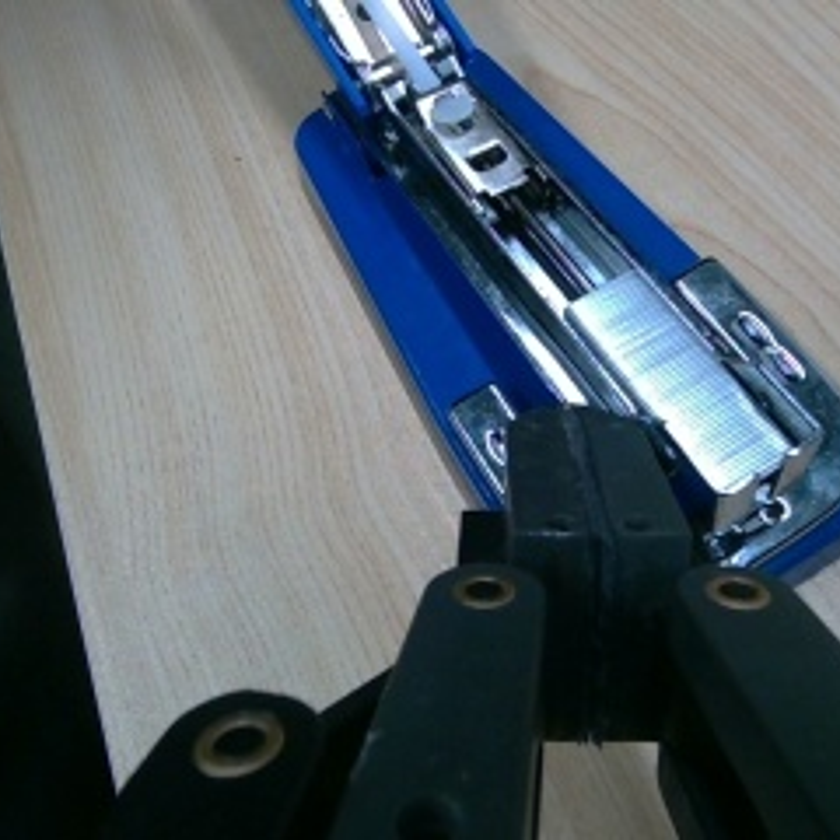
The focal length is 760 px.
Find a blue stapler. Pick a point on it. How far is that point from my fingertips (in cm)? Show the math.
Where the fingertips would meet: at (562, 463), depth ≈ 11.2 cm
Blue stapler: at (547, 302), depth ≈ 11.5 cm
Forward = object depth − fingertip depth = 11.5 − 11.2 = 0.3 cm
Right of the fingertips ≈ -0.2 cm
Down from the fingertips ≈ -2.4 cm
Total distance = √(forward² + right² + down²) = √(0.3² + (-0.2)² + (-2.4)²) = 2.4 cm
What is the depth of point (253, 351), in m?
0.153
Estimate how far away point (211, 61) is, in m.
0.195
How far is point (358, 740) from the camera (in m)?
0.061
